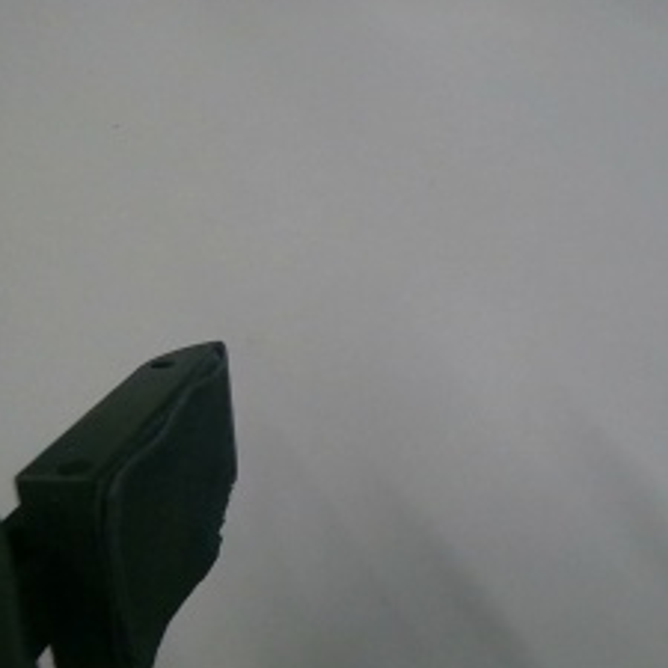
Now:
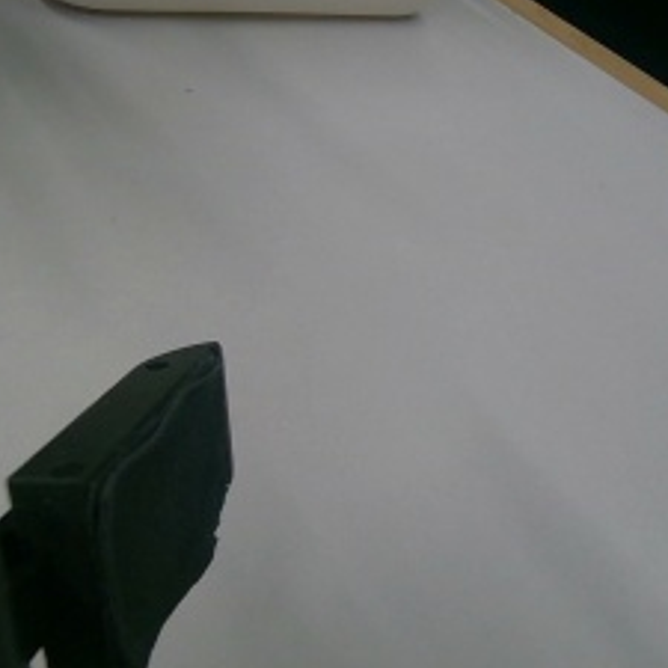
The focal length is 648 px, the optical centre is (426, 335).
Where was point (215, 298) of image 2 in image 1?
[228, 208]
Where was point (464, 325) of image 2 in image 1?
[513, 236]
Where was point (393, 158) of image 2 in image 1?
[427, 60]
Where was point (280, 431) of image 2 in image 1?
[304, 353]
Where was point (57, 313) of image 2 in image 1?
[51, 224]
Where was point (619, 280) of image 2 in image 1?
out of view
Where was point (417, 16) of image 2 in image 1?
out of view
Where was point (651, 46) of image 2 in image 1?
out of view
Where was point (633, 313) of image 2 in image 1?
out of view
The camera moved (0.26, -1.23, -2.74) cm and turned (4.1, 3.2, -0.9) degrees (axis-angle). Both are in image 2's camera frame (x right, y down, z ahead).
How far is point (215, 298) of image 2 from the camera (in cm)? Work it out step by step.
In image 1: (228, 208)
Lens distortion: small
Without the rotation = (228, 208) rotated by (-4.1, -3.2, 0.9) degrees = (192, 250)
Shift in y = 250 - 298 = -48 px
Pixels from centre = 250 - 335 = -85 px
Depth = (focal length * move down - pixels from centre * move ahead) / shift = (648 * (-1.23) - (-85) * (-2.74)) / (-48) = (-797.04 - 232.9) / (-48) = -1029.94 / (-48) = 21.5 cm
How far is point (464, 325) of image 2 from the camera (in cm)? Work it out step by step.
In image 1: (513, 236)
Lens distortion: small
Without the rotation = (513, 236) rotated by (-4.1, -3.2, 0.9) degrees = (477, 285)
Shift in y = 285 - 325 = -40 px
Pixels from centre = 285 - 335 = -50 px
Depth = (focal length * move down - pixels from centre * move ahead) / shift = (648 * (-1.23) - (-50) * (-2.74)) / (-40) = (-797.04 - 137) / (-40) = -934.04 / (-40) = 23.4 cm
